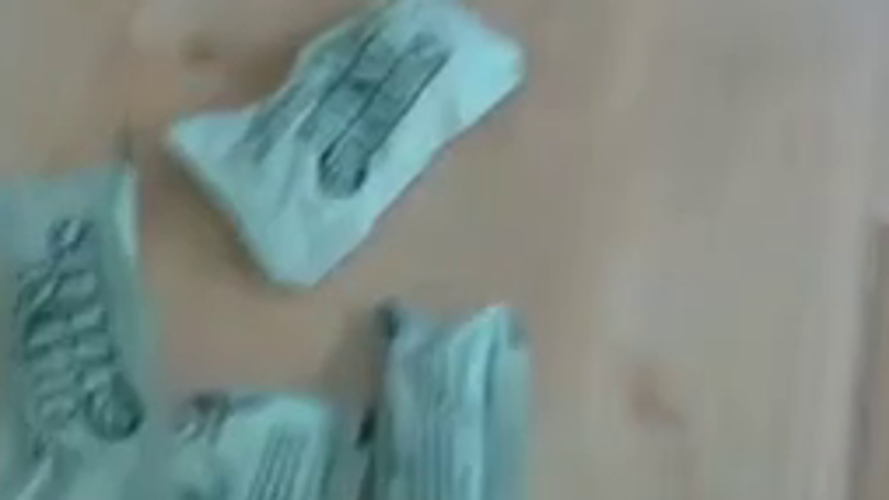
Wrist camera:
(1) If this photo were flipped left-to-right, would the white packet seen at (309, 159) appear to the left or right of the rectangular packet seen at (82, 435)?
A: right
B: left
Solution: B
(2) If this photo were mirrored top-to-bottom, would the rectangular packet seen at (82, 435) appear on the right or left of the white packet seen at (309, 159)?
A: left
B: right
Solution: A
(3) In top-left-origin pixel coordinates, would checking whether the y of the white packet seen at (309, 159) is below the y of the rectangular packet seen at (82, 435) numerically return true?
A: no
B: yes
Solution: B
